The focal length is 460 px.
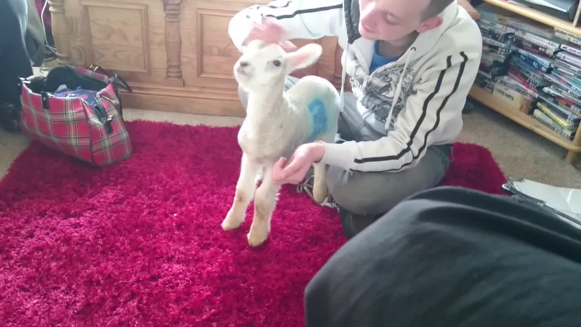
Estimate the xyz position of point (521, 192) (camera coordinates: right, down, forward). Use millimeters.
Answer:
(691, 86, 1389)

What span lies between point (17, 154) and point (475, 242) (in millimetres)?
1453

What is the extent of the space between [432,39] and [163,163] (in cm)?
86

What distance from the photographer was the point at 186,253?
1.11 m

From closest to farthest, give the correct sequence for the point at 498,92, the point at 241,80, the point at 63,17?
the point at 241,80
the point at 63,17
the point at 498,92

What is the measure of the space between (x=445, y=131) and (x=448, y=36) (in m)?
0.26

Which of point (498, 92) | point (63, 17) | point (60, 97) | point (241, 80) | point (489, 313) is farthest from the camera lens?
point (498, 92)

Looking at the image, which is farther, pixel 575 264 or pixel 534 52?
pixel 534 52

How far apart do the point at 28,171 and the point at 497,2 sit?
1.78 metres

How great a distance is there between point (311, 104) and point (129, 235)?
1.81 feet

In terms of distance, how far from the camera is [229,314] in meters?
0.97

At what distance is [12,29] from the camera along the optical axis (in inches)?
57.5

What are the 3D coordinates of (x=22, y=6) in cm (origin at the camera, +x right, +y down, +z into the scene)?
(-87, -51, 150)

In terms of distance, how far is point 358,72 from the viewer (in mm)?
1222

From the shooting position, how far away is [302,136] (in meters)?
1.09

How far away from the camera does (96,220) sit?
3.88ft

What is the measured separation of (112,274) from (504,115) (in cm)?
169

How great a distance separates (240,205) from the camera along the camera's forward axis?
1163 mm

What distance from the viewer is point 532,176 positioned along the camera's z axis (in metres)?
1.62

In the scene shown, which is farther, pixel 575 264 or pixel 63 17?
pixel 63 17

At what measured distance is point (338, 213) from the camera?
50.9 inches

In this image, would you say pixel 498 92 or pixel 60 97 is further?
pixel 498 92

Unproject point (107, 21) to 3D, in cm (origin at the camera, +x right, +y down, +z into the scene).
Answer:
(-66, -51, 167)
